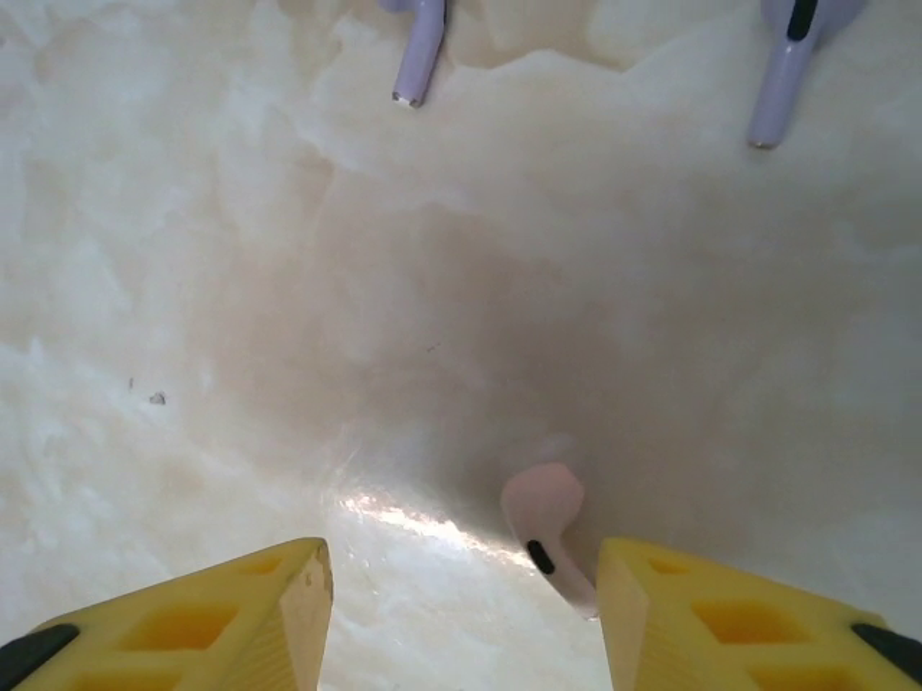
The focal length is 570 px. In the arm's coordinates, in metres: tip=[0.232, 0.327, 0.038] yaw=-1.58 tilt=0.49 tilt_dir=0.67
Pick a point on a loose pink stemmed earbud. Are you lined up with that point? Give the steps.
Loose pink stemmed earbud: pixel (545, 507)
Going straight down, the gripper lands at: (504, 510)
Error right in the picture ≈ 0.009 m
Error up in the picture ≈ 0.002 m
Picture right, in the arm's axes = (cos(yaw), sin(yaw)) = (cos(-1.58), sin(-1.58)) = (-0.009, -1.000)
Picture up, in the arm's axes = (-sin(yaw), cos(yaw)) = (1.000, -0.009)
Move = error right · picture right + error up · picture up = 0.009 · (-0.009, -1.000) + 0.002 · (1.000, -0.009) = (0.002, -0.009) m
New position = tip + move = (0.232, 0.327) + (0.002, -0.009) = (0.234, 0.318) m
Length of the move = √(0.002² + (-0.009)²) = 0.009 m
Lined up (within 0.02 m)? 0.009 < 0.02, so yes
